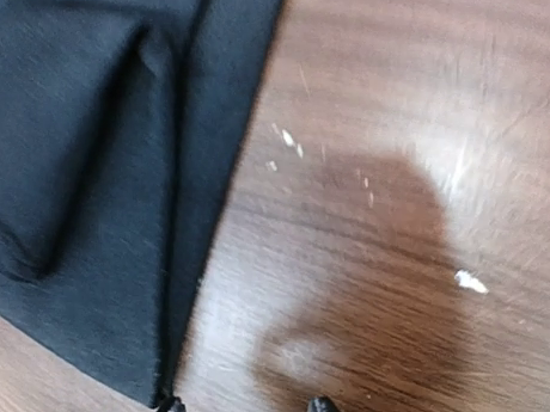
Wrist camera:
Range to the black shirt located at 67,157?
115 millimetres.

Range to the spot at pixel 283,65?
112 millimetres.

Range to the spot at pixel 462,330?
97 millimetres.

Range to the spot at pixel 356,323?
106 millimetres.

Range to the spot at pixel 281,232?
113 millimetres.

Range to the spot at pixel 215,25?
114 millimetres.

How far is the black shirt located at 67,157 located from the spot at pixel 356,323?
99 millimetres.

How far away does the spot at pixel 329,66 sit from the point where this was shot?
108 millimetres.

